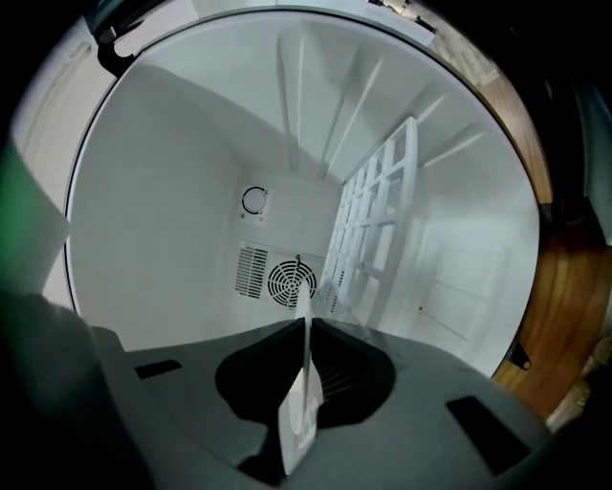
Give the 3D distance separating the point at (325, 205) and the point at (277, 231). Looks like 101 millimetres.
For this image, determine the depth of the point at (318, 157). It's about 179 millimetres away.
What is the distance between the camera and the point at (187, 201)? About 142 millimetres.
